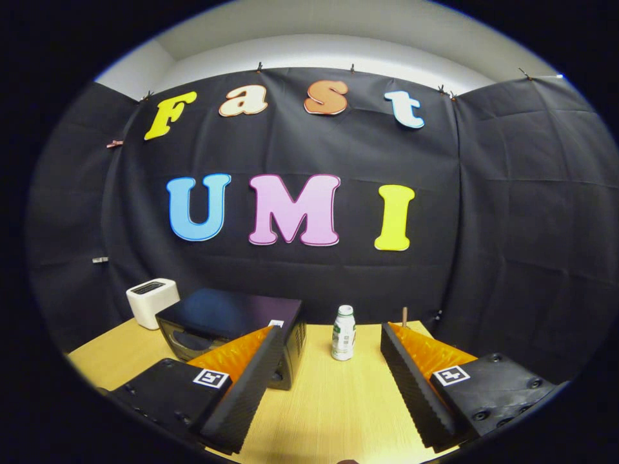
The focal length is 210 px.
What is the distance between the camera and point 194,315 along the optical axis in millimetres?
396

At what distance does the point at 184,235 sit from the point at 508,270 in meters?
1.479

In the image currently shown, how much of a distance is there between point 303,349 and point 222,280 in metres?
0.502

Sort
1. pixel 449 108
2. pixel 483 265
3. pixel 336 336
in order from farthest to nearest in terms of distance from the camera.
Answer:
pixel 449 108
pixel 483 265
pixel 336 336

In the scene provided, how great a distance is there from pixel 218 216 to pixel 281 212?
274 mm

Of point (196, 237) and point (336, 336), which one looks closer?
point (336, 336)

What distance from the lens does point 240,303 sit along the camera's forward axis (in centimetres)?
50.0

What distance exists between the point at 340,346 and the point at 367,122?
1.056 meters

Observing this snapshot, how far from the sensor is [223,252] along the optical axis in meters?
0.848

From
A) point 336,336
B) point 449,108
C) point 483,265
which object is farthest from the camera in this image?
point 449,108

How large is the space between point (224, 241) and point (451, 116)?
145.1cm

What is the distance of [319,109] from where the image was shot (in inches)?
34.27

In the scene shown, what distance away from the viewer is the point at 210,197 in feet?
2.768

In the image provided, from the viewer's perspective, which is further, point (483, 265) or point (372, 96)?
point (372, 96)

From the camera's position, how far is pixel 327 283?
2.832 feet

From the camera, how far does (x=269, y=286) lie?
33.66 inches

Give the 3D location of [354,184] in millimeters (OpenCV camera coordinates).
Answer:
(187, -233, 865)

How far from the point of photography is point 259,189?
2.788 ft

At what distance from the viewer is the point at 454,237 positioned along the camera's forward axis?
88.7 centimetres

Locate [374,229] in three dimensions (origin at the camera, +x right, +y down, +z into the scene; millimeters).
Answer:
(274, -12, 869)

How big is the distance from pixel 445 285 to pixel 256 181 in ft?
3.536

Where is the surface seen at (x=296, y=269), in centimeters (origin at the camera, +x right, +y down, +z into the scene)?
(-5.4, 17.4, 85.9)
